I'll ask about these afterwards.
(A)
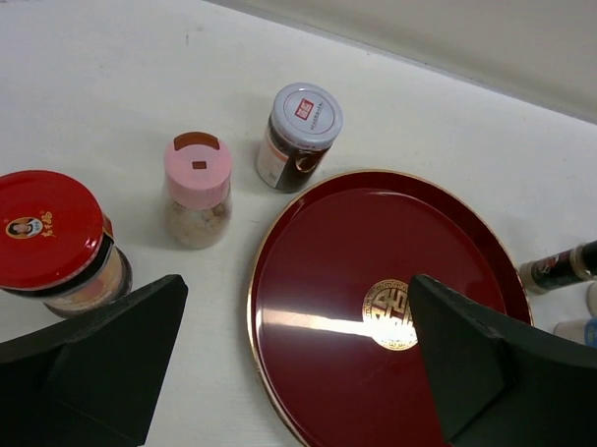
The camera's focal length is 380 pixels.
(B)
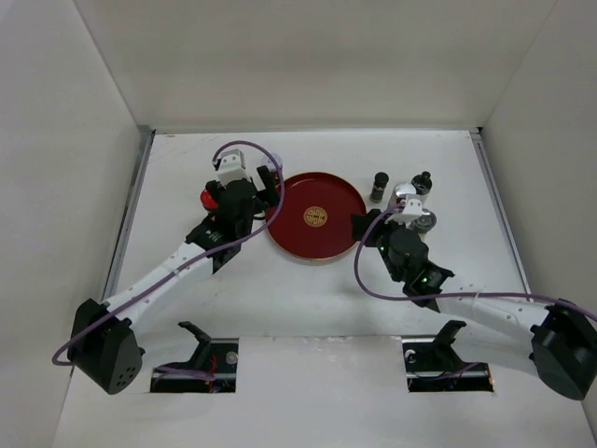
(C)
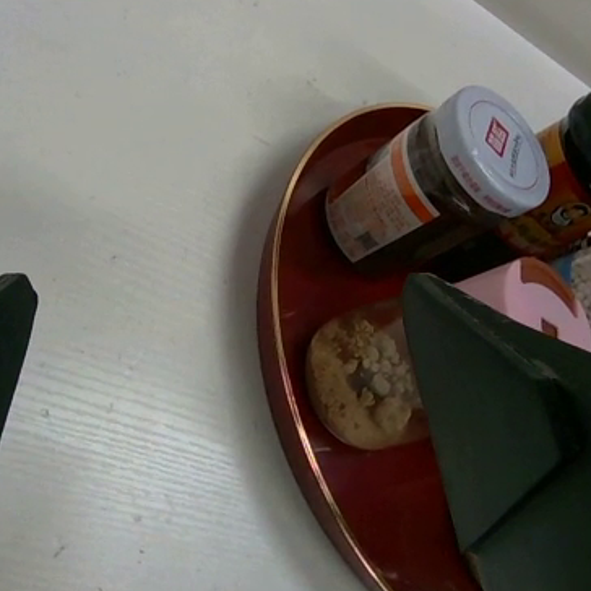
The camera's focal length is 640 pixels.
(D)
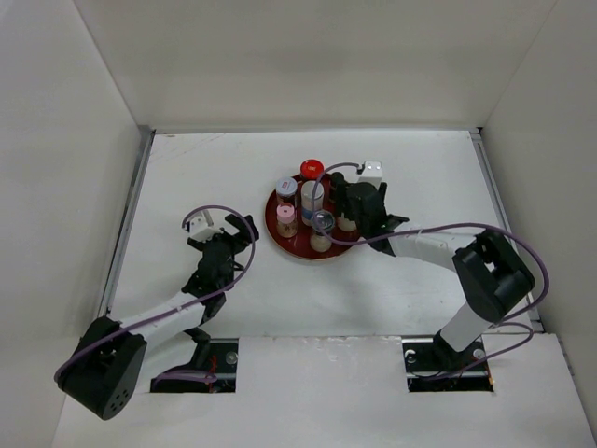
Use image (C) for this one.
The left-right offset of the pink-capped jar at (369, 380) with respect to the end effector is 6 cm to the right.
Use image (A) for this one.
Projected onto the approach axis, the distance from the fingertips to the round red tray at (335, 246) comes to 16 cm.
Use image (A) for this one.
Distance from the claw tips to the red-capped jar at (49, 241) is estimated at 14 cm.
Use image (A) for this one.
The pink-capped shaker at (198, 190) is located 14 cm from the end effector's fingertips.
